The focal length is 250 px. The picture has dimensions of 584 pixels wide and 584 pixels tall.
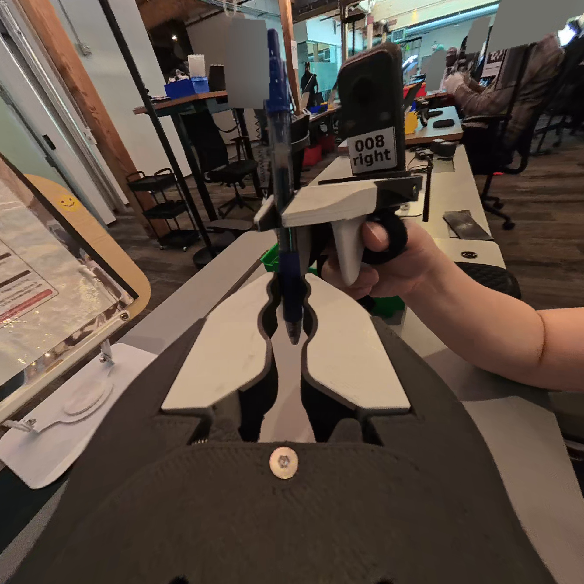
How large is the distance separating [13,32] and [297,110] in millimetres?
3506

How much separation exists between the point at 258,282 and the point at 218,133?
3.317 m

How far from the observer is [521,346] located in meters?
0.293

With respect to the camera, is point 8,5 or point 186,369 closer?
point 186,369

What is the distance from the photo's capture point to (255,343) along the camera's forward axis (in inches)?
3.25

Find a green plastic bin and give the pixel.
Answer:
(272,257)

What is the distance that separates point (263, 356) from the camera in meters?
0.078

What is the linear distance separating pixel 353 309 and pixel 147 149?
19.366 feet

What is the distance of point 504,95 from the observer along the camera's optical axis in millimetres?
1335

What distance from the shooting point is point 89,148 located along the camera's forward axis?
3628 millimetres

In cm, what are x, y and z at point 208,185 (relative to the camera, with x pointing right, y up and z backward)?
(-158.9, 202.2, -464.8)

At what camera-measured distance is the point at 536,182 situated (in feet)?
7.902

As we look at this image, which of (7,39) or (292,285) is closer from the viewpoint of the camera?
(292,285)

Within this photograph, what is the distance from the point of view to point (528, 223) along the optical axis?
1901mm

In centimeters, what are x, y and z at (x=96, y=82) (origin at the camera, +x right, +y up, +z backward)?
(-301.7, 322.3, -377.7)

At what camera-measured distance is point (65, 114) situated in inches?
131.73

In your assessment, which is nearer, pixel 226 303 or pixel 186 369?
pixel 186 369

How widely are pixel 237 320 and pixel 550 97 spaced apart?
217.2 centimetres
